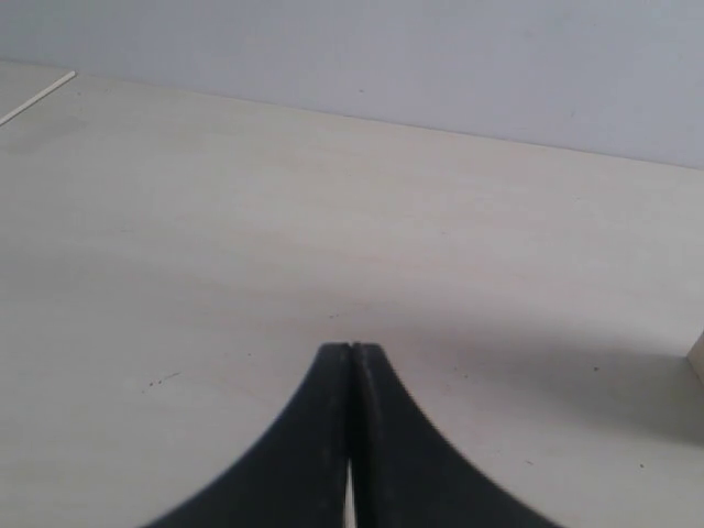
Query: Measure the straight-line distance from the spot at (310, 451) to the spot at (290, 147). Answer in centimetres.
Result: 52.5
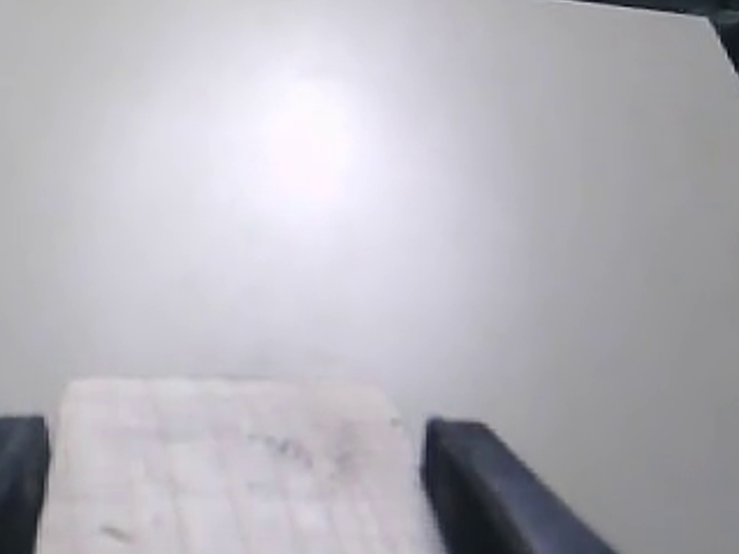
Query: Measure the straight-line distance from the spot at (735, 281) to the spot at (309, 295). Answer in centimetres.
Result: 22.8
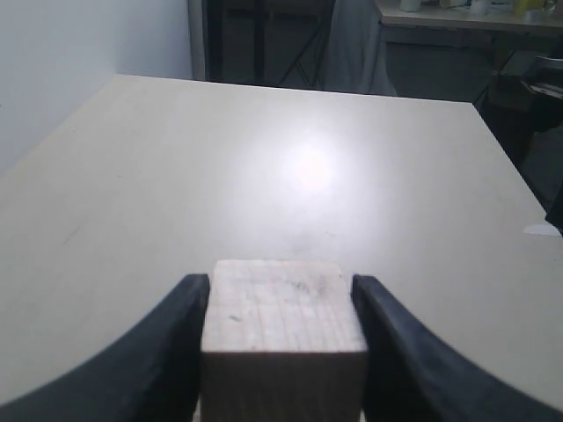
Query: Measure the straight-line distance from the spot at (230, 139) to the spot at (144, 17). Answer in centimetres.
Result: 49.6
